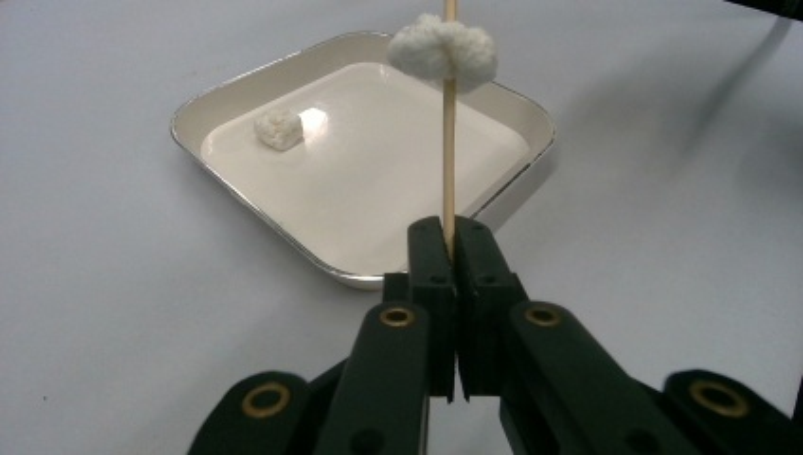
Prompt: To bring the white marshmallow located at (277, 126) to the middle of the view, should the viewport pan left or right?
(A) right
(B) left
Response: B

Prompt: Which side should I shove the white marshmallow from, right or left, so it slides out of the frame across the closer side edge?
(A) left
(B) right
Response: B

